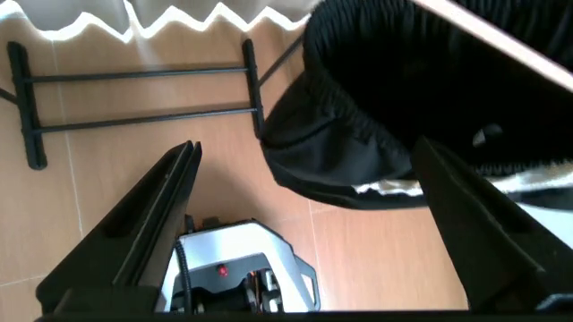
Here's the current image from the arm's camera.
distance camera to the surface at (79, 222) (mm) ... 957
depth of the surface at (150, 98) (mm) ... 1061
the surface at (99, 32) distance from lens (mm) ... 1021
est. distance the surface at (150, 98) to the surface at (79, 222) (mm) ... 484
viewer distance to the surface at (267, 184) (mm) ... 1189
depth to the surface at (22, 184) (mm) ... 913
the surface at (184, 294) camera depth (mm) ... 861
